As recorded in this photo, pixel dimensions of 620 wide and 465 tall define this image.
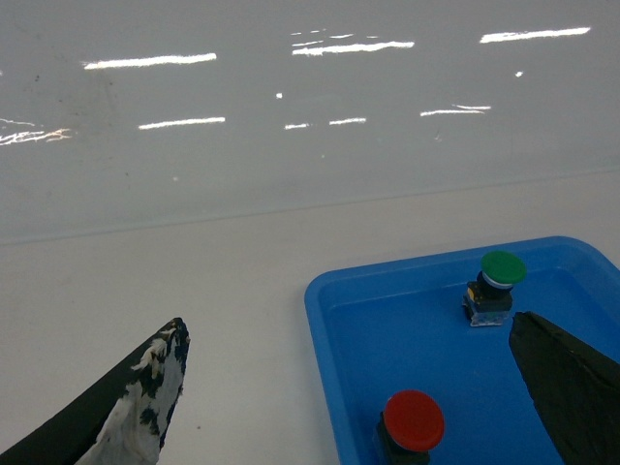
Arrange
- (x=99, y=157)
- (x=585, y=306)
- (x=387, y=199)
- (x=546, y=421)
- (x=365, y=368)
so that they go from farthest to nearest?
1. (x=387, y=199)
2. (x=99, y=157)
3. (x=585, y=306)
4. (x=365, y=368)
5. (x=546, y=421)

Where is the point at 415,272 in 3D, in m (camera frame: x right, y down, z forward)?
(0.099, 0.029, 0.412)

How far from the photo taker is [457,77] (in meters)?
0.52

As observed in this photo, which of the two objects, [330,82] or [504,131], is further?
[504,131]

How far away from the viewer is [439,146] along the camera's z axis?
556mm

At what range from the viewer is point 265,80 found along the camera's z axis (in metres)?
0.48

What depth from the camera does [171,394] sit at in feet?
0.29

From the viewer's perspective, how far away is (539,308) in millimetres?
405

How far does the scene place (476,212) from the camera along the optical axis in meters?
0.53

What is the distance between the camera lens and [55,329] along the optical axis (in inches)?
15.56

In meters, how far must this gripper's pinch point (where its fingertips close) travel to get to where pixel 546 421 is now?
0.05

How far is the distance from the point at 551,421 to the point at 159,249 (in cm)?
46.5

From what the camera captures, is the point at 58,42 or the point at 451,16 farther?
the point at 451,16

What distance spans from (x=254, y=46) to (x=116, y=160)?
0.22 metres

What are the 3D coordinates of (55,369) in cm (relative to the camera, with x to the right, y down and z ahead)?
(-24.5, 11.6, 36.4)

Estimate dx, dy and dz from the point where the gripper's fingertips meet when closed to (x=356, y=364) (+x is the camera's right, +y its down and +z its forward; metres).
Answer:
(0.024, 0.087, 0.259)

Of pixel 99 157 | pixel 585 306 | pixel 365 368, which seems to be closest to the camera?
pixel 365 368

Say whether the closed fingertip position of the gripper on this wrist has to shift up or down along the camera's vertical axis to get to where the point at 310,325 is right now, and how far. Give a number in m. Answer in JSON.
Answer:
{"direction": "down", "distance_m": 0.050}

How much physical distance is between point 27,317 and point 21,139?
0.678 feet

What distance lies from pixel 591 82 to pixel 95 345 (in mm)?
722

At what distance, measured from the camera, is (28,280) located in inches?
17.51

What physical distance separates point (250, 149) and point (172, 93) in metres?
0.11

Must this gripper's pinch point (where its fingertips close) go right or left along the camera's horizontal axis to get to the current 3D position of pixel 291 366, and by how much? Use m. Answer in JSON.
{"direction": "left", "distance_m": 0.035}

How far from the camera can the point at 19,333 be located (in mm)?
392

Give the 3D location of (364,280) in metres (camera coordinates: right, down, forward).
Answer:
(0.046, 0.037, 0.405)

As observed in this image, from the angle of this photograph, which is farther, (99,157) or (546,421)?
(99,157)

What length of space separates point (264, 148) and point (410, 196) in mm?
215
